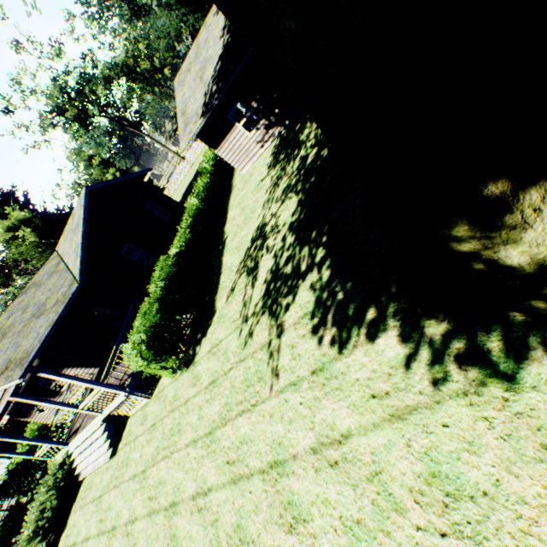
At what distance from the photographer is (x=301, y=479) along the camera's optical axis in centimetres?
468

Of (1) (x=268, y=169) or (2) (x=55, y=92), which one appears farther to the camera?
(2) (x=55, y=92)

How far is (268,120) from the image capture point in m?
14.6

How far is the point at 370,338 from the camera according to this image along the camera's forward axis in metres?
4.89

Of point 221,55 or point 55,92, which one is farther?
point 55,92

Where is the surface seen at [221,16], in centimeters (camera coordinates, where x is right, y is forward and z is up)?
(-262, 1388, 1304)

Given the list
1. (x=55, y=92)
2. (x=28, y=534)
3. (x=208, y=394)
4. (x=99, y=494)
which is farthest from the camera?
(x=55, y=92)

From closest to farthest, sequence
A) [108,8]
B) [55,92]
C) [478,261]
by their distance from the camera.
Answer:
1. [478,261]
2. [108,8]
3. [55,92]

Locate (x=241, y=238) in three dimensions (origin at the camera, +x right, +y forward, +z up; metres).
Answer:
(-1.43, 12.19, 1.54)

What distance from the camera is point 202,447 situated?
725cm

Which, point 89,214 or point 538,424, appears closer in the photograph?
point 538,424

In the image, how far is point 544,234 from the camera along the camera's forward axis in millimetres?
2385

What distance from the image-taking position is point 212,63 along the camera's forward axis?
1374 centimetres

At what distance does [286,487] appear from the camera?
4.81m

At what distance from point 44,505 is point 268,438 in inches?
585

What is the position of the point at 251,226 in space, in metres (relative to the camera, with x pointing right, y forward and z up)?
(-0.95, 11.95, 2.07)

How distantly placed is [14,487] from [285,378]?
95.1ft

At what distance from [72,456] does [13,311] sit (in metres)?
8.04

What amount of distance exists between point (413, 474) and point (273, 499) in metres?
2.69

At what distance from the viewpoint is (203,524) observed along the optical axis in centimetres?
594

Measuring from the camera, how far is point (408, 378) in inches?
161

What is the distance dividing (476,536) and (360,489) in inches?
55.5

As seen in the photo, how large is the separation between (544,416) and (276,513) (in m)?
4.28
